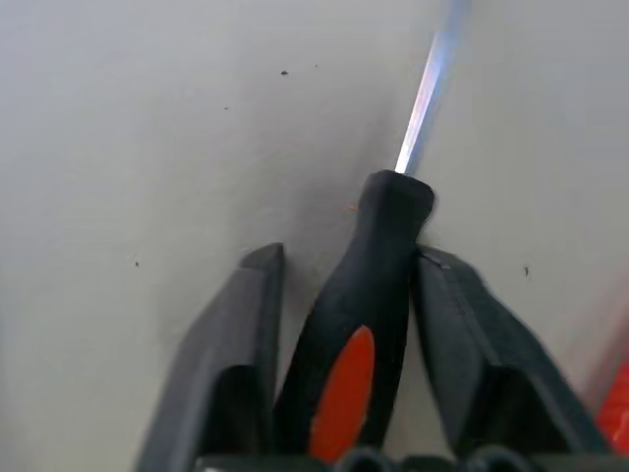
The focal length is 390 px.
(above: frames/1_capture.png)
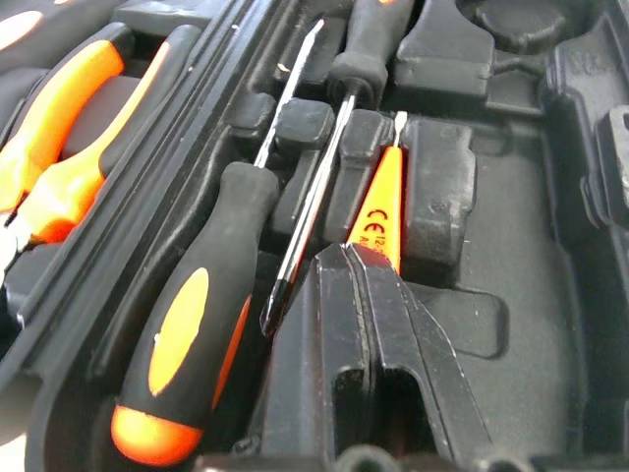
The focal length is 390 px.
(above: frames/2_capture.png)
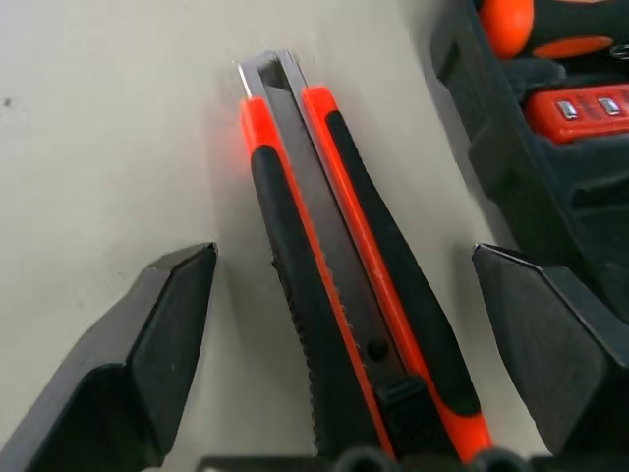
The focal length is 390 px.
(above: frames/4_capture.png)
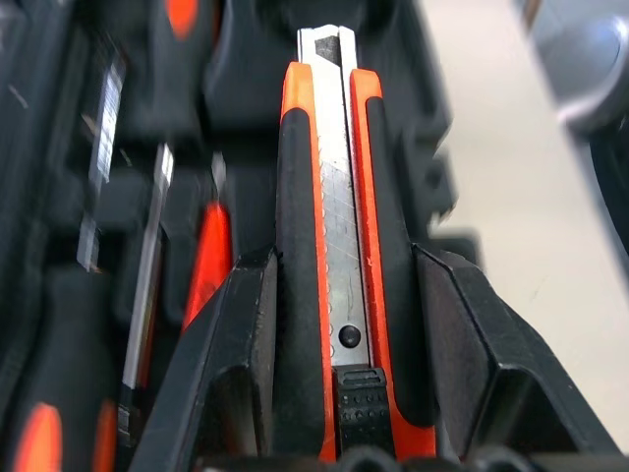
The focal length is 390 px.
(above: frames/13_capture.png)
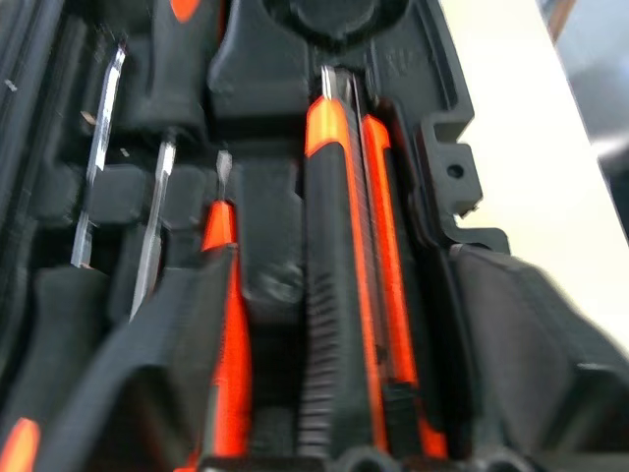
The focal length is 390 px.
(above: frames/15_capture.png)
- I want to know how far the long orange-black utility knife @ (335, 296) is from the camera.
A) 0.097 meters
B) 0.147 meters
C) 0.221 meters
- A
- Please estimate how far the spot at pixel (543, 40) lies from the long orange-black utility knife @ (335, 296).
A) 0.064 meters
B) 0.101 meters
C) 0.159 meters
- C
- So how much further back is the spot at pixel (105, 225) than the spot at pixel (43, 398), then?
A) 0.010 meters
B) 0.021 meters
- B
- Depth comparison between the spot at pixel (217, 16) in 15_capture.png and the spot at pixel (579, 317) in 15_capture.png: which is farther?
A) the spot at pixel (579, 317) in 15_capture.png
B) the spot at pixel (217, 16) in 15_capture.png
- B
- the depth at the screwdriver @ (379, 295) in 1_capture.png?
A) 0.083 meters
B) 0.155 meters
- A
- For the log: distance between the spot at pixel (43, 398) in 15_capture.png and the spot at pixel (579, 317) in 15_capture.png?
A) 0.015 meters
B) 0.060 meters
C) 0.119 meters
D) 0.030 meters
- C
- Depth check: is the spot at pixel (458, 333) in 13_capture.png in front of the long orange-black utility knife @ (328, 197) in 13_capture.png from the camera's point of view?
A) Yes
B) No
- A
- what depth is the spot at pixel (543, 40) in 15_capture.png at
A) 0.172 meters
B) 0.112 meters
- A
